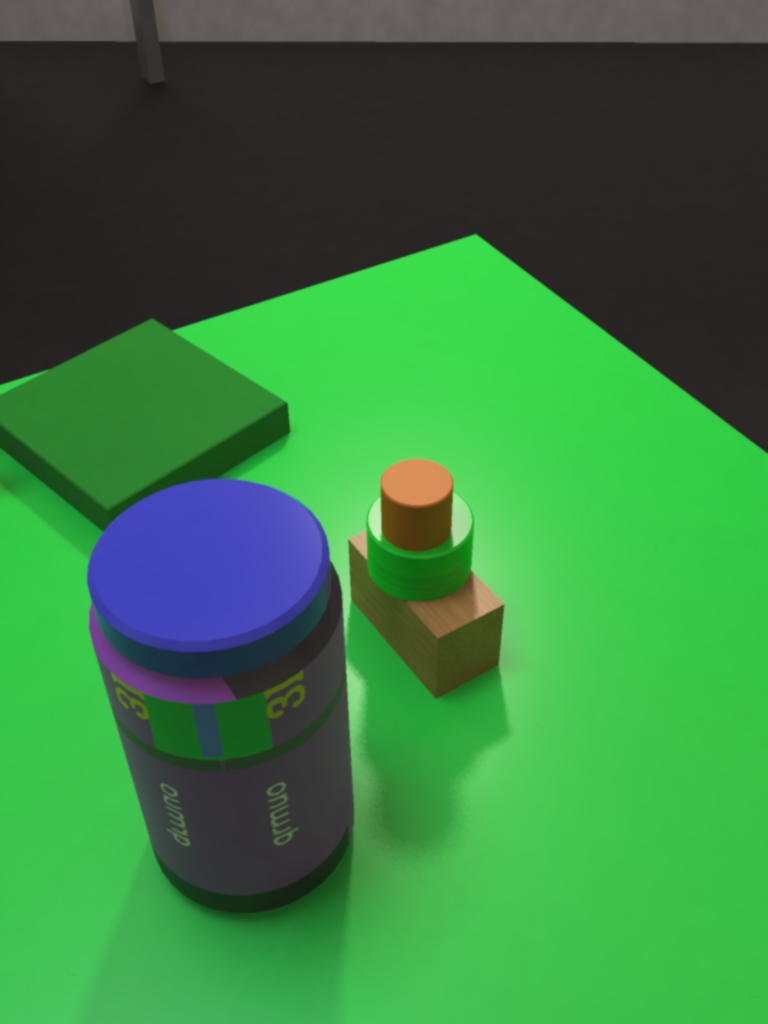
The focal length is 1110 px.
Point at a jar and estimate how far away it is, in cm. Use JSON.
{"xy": [228, 688], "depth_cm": 29.8}
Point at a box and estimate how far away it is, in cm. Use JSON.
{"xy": [136, 421], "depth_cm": 55.2}
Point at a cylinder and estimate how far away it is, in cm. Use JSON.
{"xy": [416, 504], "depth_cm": 40.5}
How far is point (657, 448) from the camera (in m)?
0.564
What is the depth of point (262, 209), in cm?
239.7
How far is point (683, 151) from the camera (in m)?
2.581
